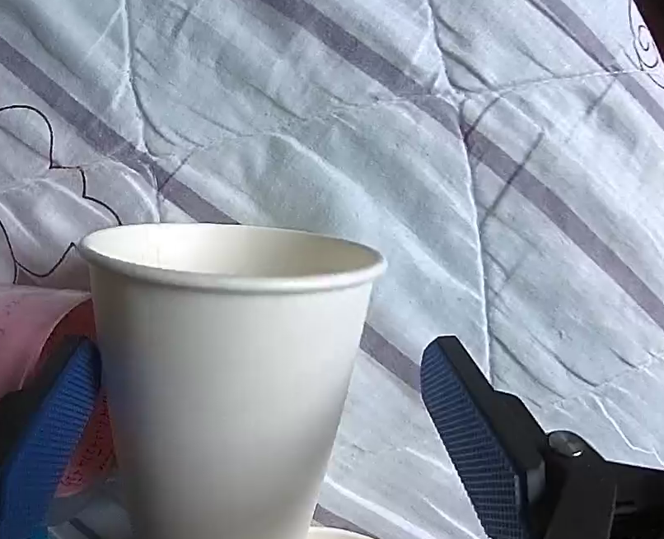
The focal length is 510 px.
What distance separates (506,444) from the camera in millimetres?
82

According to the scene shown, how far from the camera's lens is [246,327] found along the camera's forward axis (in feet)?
0.292

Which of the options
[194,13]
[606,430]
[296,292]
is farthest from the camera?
[606,430]

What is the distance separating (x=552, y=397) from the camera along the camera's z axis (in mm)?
157

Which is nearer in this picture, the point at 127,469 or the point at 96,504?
the point at 127,469

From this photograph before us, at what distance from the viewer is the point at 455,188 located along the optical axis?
14.7cm

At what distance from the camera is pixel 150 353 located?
0.301 ft

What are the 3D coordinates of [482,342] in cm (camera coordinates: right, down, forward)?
(4.7, 2.3, 15.3)

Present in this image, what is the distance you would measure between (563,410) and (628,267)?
53 mm

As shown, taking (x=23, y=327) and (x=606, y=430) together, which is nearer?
(x=23, y=327)

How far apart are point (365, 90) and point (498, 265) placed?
6.6 cm

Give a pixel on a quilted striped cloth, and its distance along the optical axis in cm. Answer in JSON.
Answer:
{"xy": [268, 20], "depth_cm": 13.8}

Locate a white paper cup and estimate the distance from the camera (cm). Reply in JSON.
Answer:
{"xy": [236, 390], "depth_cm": 9.3}

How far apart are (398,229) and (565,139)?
6.3 centimetres

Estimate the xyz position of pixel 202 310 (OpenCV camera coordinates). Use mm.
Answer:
(-23, 7, 87)

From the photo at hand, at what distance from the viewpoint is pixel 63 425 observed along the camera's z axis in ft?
0.293

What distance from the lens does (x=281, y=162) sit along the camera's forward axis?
0.144 metres

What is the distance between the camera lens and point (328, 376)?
0.103m

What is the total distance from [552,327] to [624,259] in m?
0.036
